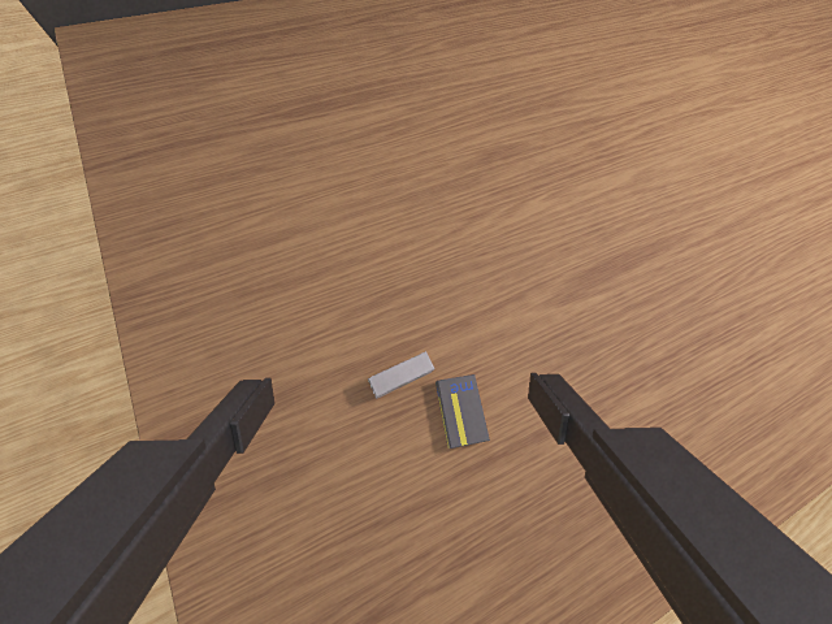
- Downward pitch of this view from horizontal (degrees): 70 degrees
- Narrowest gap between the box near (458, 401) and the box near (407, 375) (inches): 0.4 in
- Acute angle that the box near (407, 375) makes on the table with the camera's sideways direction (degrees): 26 degrees
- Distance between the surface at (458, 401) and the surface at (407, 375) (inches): 2.0 in
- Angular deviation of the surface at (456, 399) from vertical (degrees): 90 degrees
